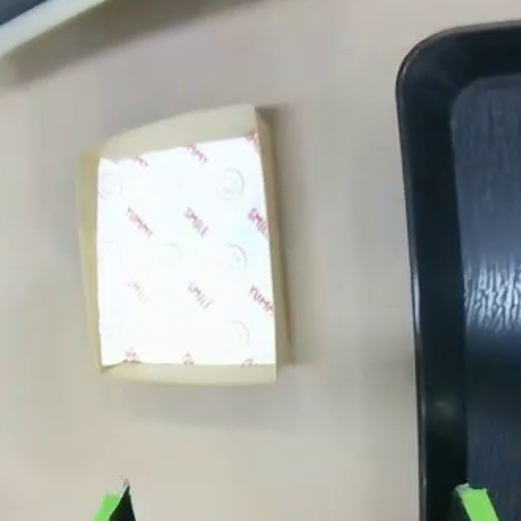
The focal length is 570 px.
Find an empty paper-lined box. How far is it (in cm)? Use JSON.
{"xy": [187, 259], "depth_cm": 32.5}
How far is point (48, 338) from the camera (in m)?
0.40
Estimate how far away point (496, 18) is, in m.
0.23
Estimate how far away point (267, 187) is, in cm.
28.6
